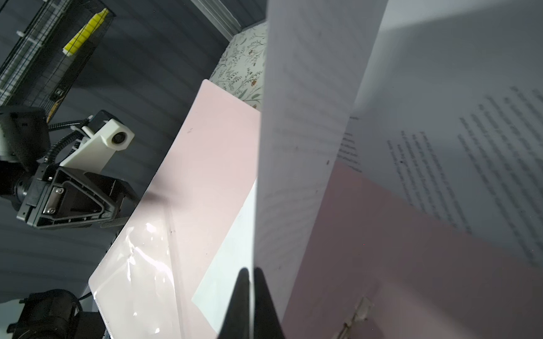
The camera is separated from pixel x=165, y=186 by 11 in.
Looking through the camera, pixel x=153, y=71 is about 23 in away.
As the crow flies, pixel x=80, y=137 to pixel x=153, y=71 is 16 in.
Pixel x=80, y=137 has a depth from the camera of 11 in.
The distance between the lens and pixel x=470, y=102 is 7 in.
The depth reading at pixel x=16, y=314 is 12 in.
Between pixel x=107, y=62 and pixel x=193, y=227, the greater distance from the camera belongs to pixel x=107, y=62.
